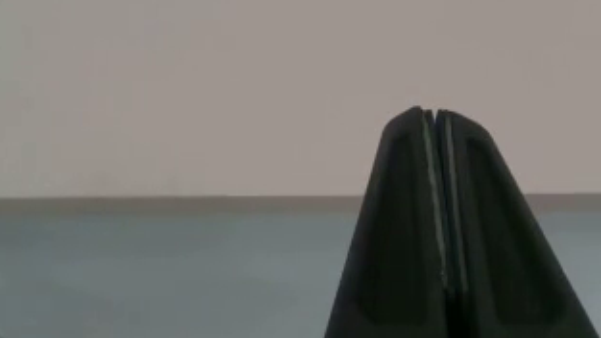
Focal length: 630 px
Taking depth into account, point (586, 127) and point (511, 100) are 5 centimetres apart.
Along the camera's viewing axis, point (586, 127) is 37 centimetres out.
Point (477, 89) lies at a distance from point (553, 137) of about 6 centimetres.
